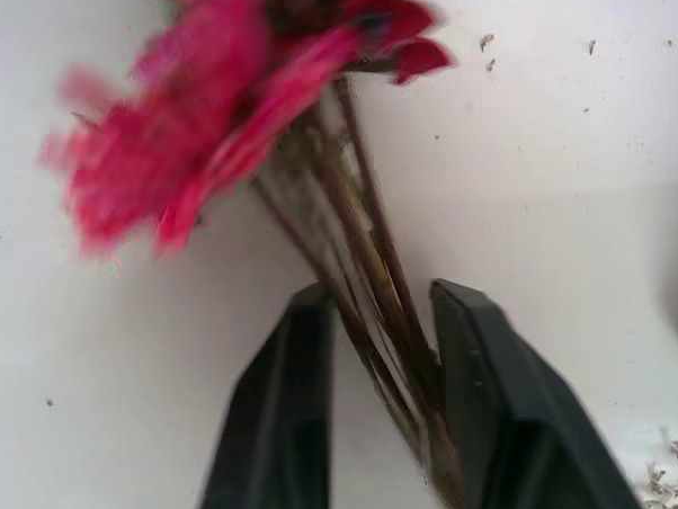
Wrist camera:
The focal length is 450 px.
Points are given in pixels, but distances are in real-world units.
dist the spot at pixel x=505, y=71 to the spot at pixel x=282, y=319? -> 8.8 centimeters
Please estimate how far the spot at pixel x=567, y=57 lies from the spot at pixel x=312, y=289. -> 9.4 centimeters
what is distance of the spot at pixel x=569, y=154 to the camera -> 11.9 centimeters
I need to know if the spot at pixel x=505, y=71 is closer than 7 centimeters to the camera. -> No
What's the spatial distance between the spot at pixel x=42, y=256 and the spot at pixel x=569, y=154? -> 13.5 centimeters
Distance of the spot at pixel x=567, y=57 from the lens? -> 12.0 centimeters
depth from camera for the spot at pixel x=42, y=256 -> 10.1 centimeters
